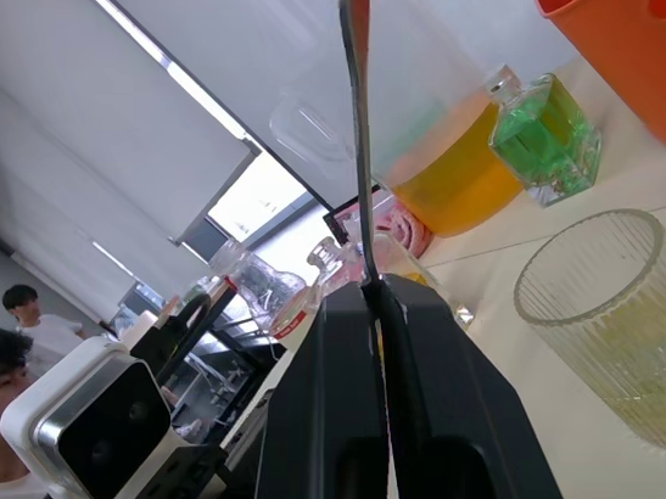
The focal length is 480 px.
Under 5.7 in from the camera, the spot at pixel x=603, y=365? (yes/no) No.
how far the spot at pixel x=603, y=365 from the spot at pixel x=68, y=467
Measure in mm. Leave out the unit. 210
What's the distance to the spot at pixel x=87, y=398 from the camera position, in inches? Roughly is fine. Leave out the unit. 6
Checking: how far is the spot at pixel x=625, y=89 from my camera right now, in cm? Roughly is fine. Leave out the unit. 35
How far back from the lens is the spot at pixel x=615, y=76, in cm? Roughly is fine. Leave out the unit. 35
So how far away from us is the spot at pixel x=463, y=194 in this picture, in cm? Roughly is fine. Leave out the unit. 54
